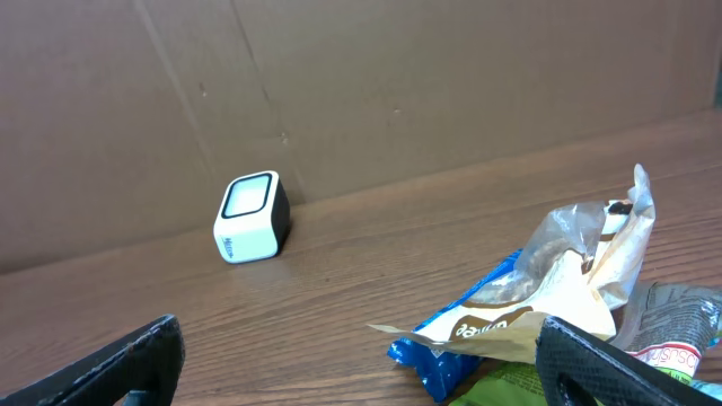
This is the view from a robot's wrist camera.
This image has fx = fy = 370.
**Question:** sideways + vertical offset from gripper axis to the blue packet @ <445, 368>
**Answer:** right by 5.9cm; down by 13.4cm

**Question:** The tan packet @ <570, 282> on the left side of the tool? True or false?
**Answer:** false

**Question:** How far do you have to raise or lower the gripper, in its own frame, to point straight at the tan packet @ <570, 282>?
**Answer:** down by 4.6cm

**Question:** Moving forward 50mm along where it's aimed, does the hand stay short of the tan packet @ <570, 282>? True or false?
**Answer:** true

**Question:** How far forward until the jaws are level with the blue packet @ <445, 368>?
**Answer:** 10.6cm

